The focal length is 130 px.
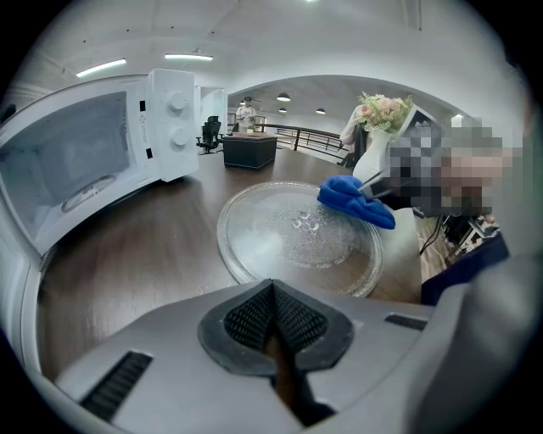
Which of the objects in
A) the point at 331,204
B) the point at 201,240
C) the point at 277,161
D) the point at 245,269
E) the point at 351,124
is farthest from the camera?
the point at 351,124

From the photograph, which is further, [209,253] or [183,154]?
[183,154]

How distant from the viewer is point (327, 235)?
17.9cm

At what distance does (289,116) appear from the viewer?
411.7 centimetres

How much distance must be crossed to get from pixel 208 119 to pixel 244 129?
4.185ft

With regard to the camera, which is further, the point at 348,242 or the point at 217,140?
the point at 217,140

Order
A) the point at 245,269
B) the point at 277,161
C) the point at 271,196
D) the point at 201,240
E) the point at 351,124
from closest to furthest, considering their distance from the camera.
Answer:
1. the point at 245,269
2. the point at 201,240
3. the point at 271,196
4. the point at 277,161
5. the point at 351,124

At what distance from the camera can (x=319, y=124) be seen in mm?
3865

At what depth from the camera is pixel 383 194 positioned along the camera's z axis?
16.8cm

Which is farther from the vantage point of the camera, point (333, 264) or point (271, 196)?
point (271, 196)

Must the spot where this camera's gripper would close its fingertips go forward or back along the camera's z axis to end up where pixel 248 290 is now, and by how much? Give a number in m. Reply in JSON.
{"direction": "back", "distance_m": 0.020}

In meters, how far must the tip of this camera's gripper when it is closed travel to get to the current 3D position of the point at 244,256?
0.048

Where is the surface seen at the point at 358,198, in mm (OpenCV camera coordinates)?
(149, -31, 192)

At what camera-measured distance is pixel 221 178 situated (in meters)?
0.315

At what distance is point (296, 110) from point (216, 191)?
5.443m

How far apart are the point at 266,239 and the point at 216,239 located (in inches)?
2.57

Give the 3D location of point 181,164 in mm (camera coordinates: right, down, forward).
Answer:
(-211, -124, 258)

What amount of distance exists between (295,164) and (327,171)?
0.137 metres

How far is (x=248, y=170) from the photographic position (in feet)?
1.246

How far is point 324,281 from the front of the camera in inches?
4.81

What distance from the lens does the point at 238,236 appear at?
16.0 cm

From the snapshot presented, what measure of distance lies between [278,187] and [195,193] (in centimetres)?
17.8

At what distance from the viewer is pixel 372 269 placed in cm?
13.4

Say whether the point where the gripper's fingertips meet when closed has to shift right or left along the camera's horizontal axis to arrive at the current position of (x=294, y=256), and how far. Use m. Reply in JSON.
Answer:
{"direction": "right", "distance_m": 0.021}

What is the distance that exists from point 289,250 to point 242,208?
103mm

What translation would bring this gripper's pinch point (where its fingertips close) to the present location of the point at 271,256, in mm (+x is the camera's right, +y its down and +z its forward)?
(-7, -8, 33)

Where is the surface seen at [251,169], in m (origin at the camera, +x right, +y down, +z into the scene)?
(-0.060, -0.151, 0.390)
